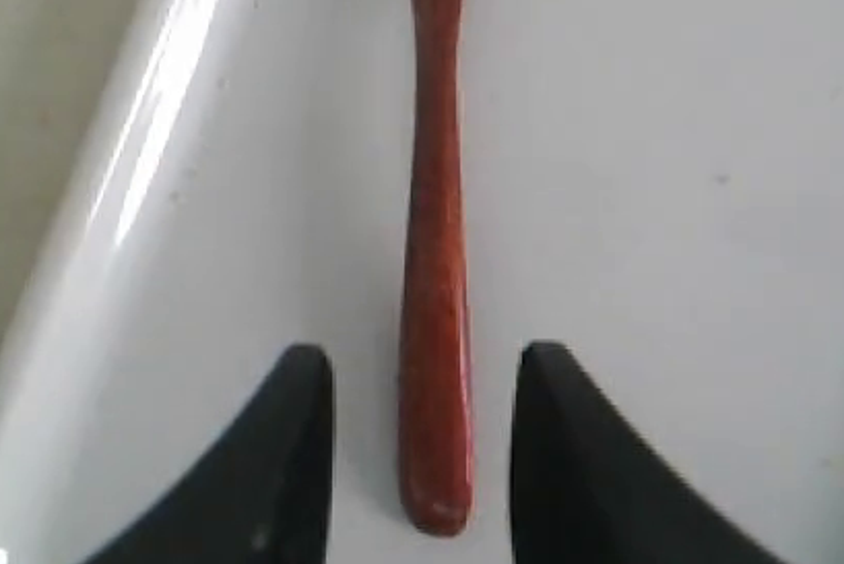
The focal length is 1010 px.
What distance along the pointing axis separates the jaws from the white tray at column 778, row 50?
110 mm
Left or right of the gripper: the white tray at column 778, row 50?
right
